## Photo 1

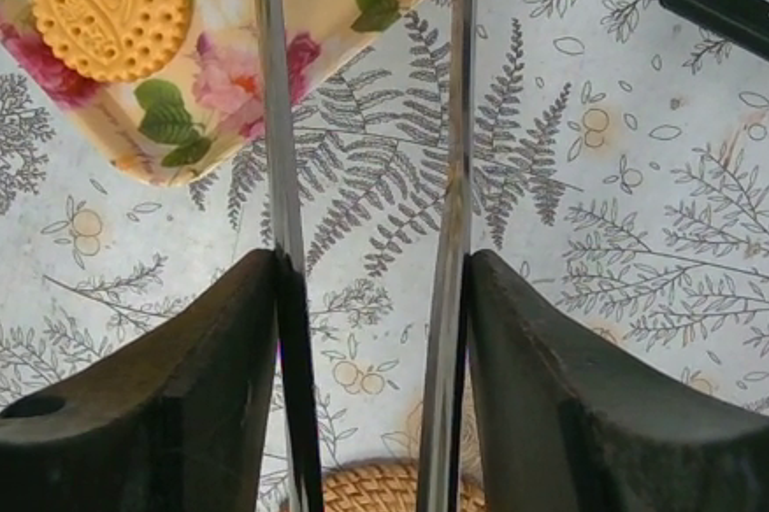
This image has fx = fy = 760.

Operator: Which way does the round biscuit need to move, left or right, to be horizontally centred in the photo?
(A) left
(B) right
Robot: (B)
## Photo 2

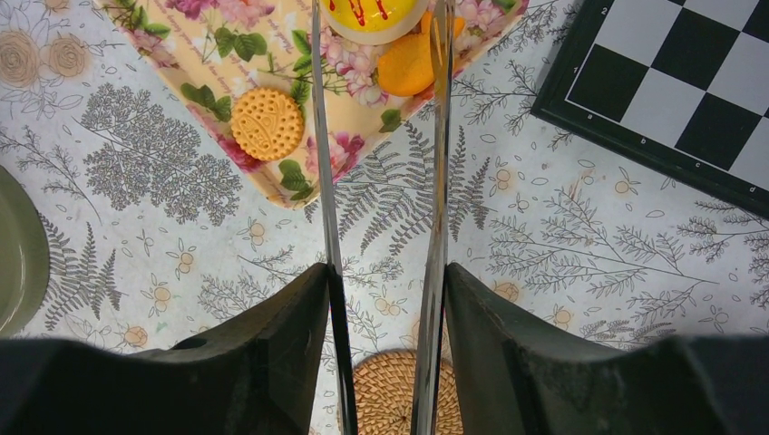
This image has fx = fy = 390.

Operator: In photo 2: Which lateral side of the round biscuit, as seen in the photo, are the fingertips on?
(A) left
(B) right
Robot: (B)
